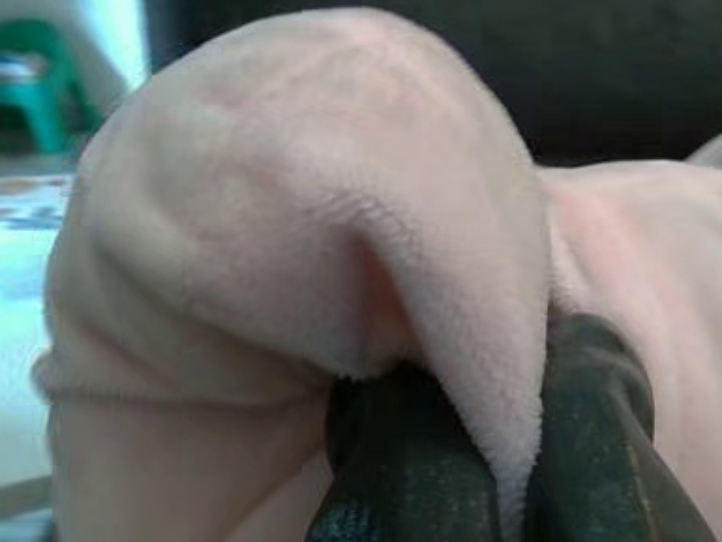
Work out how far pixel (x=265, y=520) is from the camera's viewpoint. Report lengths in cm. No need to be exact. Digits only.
11

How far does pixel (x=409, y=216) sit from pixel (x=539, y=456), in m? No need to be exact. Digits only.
0.02

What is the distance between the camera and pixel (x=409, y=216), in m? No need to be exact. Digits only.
0.07

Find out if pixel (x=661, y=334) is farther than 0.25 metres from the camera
No.

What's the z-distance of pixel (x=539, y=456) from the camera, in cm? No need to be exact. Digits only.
6

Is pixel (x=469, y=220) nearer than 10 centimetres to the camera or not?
Yes.

